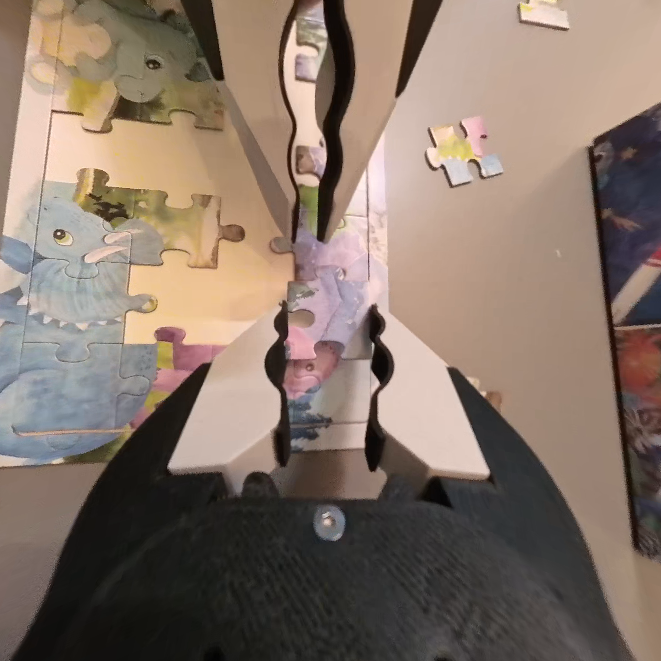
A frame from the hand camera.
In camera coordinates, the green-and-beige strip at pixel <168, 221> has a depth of 0.163 m.
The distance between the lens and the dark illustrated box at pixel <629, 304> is 0.195 m.
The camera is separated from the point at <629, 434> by 0.191 m.
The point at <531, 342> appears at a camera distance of 0.194 m.
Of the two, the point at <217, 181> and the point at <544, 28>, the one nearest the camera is the point at <217, 181>.
